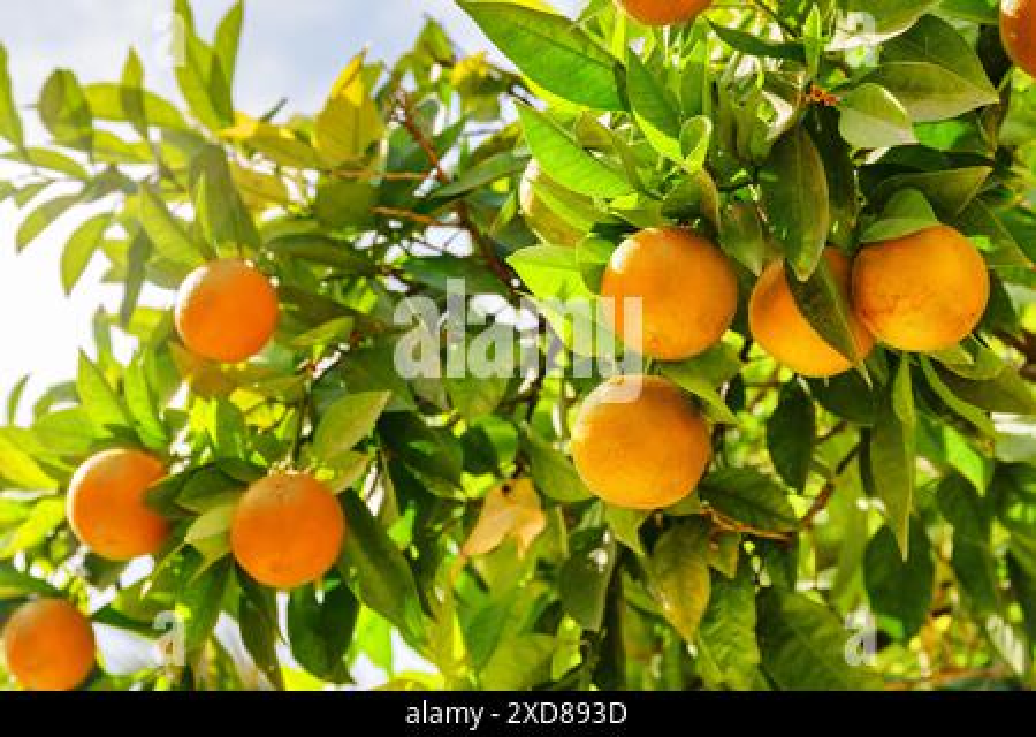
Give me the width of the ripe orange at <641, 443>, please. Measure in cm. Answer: 7.1 cm
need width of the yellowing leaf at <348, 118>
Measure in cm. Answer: 4.3 cm
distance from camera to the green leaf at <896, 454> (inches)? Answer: 46.1 in
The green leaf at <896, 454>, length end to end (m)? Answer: 0.110 m
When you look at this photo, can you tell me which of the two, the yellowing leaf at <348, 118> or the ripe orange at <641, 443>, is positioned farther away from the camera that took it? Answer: the yellowing leaf
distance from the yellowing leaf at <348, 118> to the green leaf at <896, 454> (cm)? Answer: 47.7 cm
